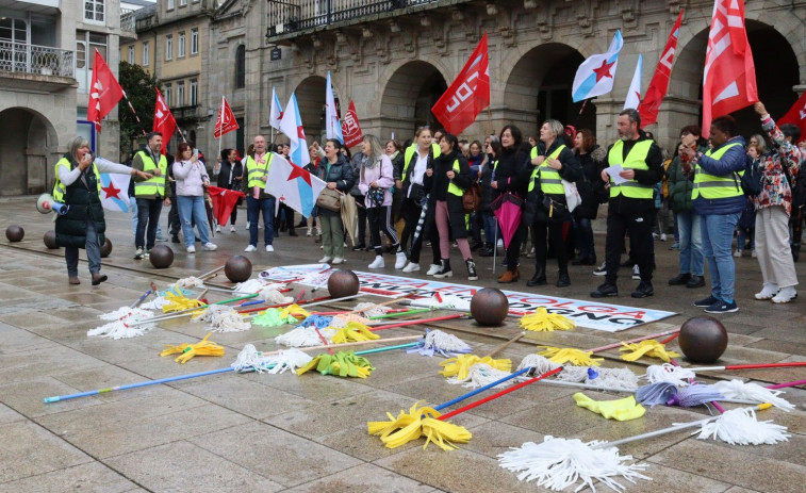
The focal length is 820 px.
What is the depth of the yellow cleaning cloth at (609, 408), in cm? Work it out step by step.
Opposite edges: (576, 404), (645, 409)
Physical span ≈ 38.6 cm
Span in the image = √((645 − 576)² + (409 − 404)²) = 69 px
Distance = focal length × physical span / span in the image = 820 × 38.6 / 69 = 458.7 cm
